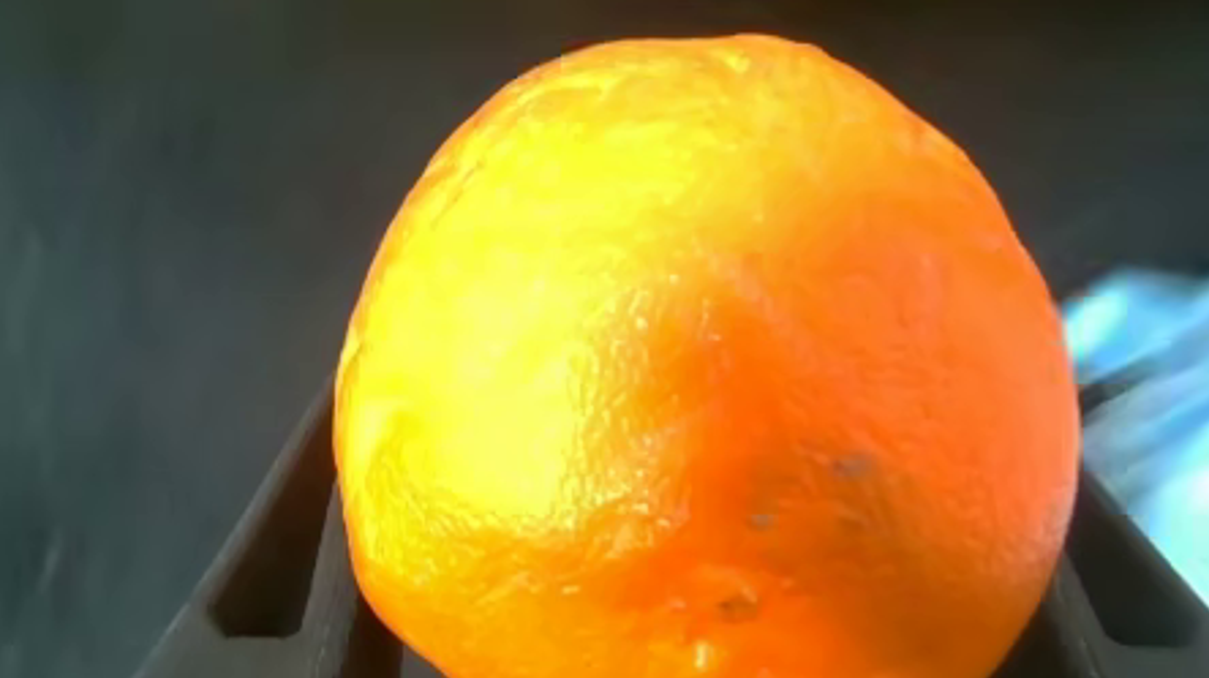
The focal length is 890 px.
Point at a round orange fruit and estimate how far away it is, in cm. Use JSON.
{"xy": [706, 404], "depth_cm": 6.1}
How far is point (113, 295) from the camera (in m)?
0.20
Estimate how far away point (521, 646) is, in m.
0.07
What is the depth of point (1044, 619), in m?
0.08
